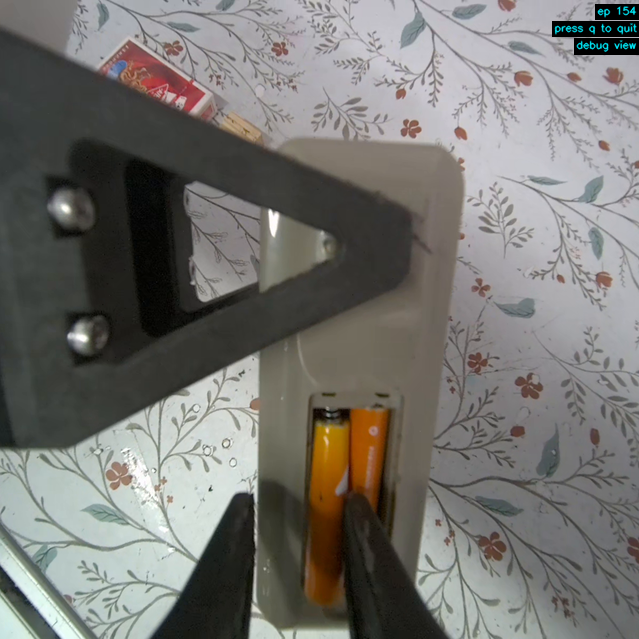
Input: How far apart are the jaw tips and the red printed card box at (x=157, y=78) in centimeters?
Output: 29.9
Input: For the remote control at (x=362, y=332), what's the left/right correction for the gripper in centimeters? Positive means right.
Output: 1.6
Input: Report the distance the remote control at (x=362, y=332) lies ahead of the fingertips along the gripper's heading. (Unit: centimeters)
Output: 1.1
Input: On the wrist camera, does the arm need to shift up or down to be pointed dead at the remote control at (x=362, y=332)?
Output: up
